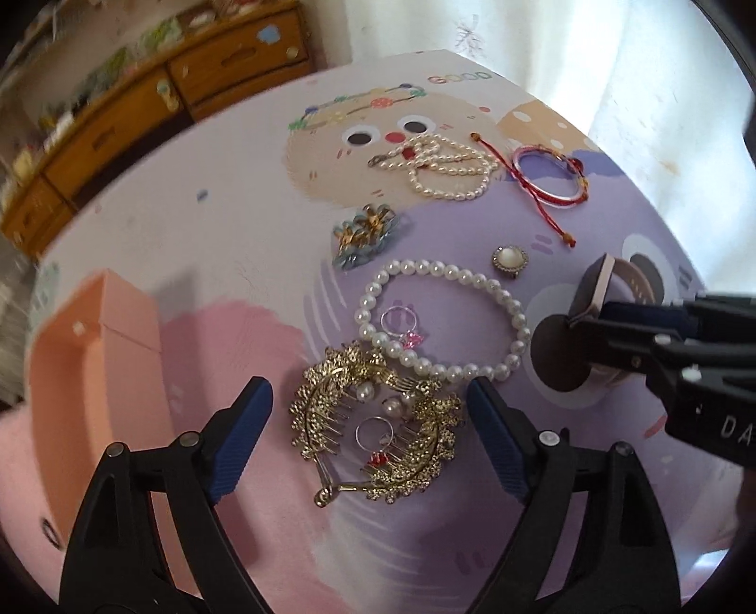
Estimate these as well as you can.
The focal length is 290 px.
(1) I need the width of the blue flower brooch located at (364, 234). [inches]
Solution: 0.9 in.
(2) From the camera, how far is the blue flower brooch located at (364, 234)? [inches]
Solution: 5.6 in.
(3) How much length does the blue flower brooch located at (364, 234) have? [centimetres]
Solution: 3.7 cm.
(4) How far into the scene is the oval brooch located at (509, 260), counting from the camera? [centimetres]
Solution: 14.4 cm.
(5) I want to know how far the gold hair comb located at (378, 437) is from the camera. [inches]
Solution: 4.6 in.
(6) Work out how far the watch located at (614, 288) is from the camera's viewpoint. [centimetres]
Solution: 13.3 cm.
